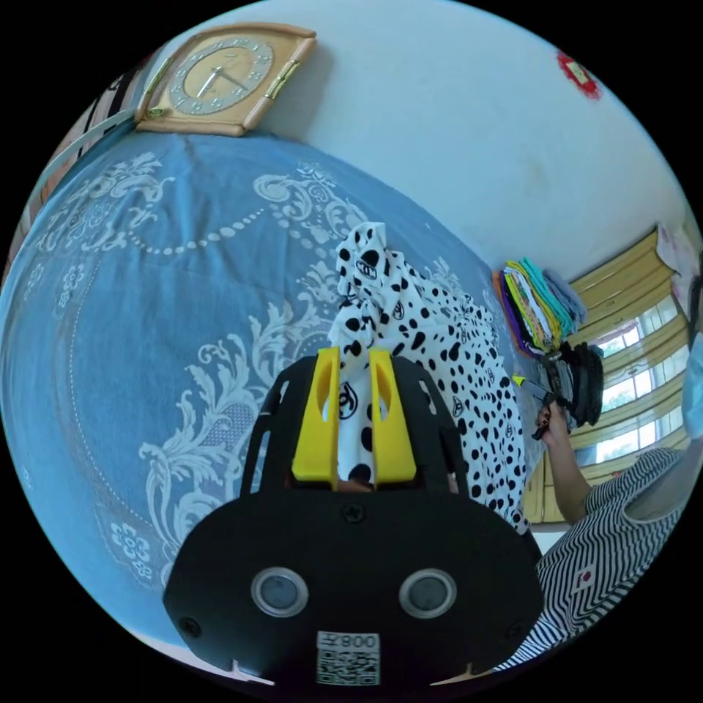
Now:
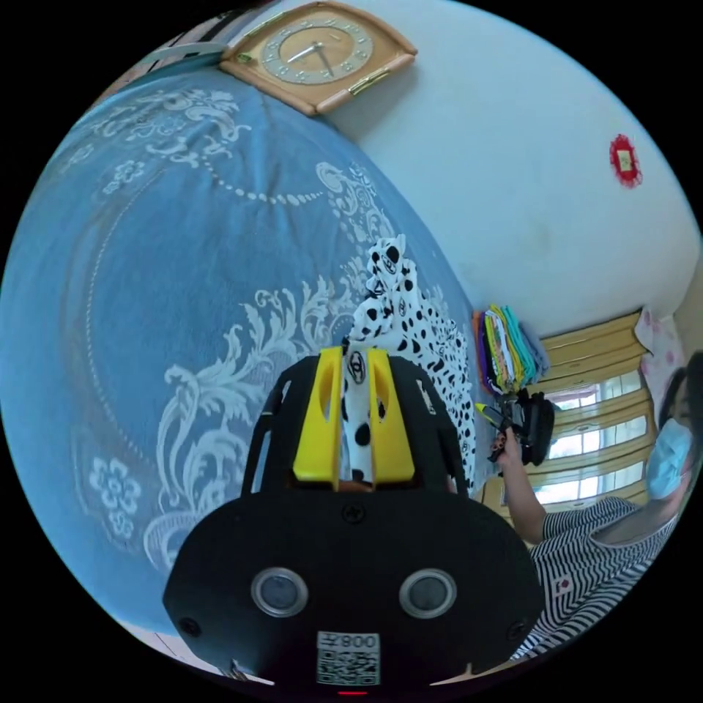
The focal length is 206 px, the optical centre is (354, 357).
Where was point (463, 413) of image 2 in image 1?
[503, 392]
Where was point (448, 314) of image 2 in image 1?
[460, 286]
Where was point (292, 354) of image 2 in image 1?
[250, 402]
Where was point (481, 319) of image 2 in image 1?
[501, 279]
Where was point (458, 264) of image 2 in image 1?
[459, 228]
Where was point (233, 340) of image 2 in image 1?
[186, 406]
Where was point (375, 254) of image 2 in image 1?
[343, 251]
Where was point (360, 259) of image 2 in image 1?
[324, 263]
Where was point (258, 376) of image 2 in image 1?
[218, 436]
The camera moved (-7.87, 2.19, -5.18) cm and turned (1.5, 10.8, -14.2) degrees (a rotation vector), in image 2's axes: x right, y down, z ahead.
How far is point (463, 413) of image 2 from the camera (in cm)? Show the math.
Same point in image 1: (503, 392)
Lens distortion: too large to triangulate
Depth by eye ≈ 62.8 cm
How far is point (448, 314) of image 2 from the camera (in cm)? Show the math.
Same point in image 1: (460, 286)
Lens distortion: too large to triangulate
Depth by eye ≈ 71.4 cm
